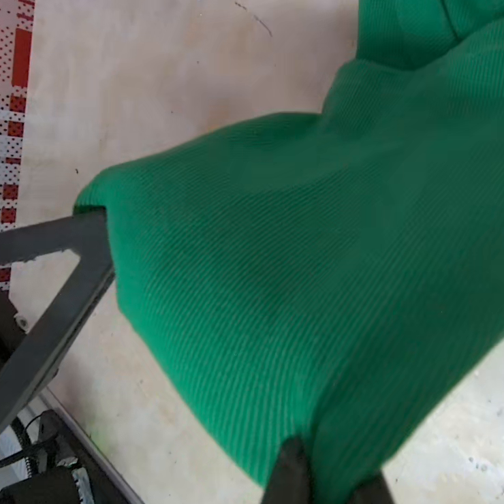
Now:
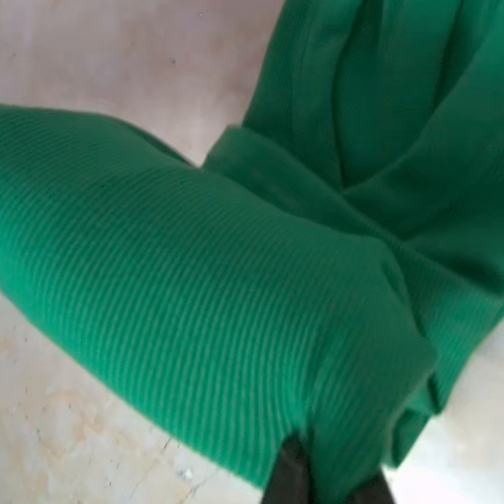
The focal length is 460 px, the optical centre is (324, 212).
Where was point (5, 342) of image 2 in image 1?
hidden
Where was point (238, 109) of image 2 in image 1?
out of view
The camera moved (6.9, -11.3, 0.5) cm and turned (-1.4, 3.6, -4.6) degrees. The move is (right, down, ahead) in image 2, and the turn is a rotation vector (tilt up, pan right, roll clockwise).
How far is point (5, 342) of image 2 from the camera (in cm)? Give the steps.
In image 1: hidden, so can't triangulate
Depth: about 39.2 cm
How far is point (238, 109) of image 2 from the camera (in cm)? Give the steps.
In image 1: out of view, so can't triangulate
Depth: about 23.8 cm
